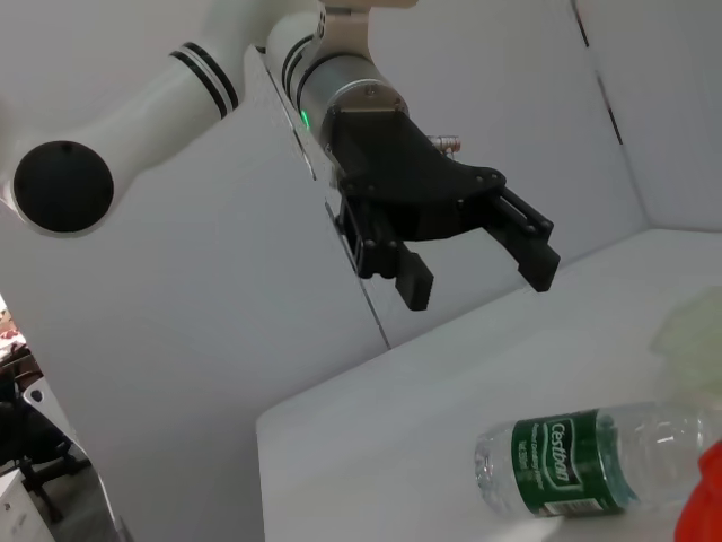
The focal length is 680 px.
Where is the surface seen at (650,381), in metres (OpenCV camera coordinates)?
(0.227, 0.088, 0.554)

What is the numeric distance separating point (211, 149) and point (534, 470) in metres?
0.596

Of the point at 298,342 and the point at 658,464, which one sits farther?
the point at 298,342

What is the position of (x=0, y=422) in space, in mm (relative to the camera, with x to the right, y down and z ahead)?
(-1605, 658, 3010)

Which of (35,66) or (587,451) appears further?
(35,66)

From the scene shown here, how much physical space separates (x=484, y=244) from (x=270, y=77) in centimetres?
36.0

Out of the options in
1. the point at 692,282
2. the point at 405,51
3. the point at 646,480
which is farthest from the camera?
the point at 405,51

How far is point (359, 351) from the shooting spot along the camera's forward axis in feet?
3.065

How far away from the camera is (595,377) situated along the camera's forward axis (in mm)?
598

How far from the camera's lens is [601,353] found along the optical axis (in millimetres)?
638

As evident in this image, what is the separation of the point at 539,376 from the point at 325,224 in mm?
372

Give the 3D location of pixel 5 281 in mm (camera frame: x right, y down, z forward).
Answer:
(-433, 11, 822)

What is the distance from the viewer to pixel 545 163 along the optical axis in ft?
3.069

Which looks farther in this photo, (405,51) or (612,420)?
(405,51)

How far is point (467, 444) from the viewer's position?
57.9 cm

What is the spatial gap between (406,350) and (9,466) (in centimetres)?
283.8

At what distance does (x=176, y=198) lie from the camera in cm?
85.2

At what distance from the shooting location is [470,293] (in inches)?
37.53

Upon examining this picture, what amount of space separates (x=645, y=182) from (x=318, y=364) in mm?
505

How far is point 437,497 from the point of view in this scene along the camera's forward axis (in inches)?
20.36

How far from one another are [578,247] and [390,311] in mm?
278

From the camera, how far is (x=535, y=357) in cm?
69.4

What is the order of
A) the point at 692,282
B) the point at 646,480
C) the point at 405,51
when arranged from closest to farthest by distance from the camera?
the point at 646,480, the point at 692,282, the point at 405,51
